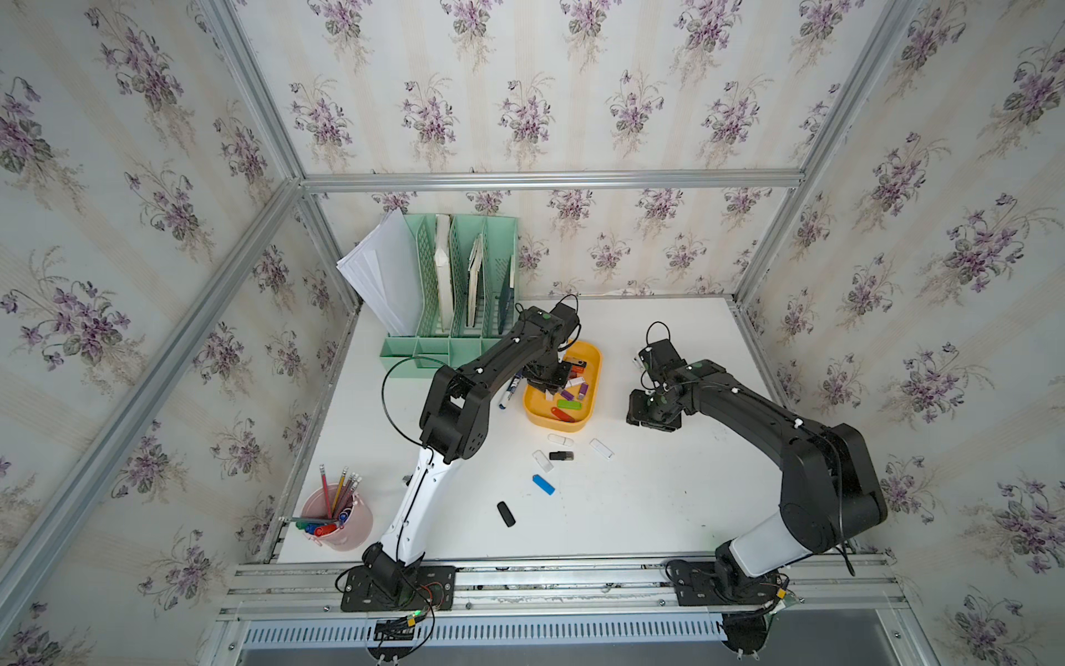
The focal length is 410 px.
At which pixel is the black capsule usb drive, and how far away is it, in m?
(509, 519), 0.827 m
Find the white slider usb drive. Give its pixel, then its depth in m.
(531, 496), 0.860 m
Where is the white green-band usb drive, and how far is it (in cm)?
(566, 440), 93.2 cm
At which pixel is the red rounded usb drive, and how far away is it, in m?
(555, 410), 0.984 m
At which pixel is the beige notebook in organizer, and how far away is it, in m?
(476, 256), 1.030 m
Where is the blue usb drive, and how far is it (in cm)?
(536, 478), 88.2 cm
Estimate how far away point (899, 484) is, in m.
0.760
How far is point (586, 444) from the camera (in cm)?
93.5
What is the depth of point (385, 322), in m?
1.010
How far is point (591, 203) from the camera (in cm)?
105.6
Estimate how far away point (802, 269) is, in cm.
102.4
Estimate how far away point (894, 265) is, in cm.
77.5
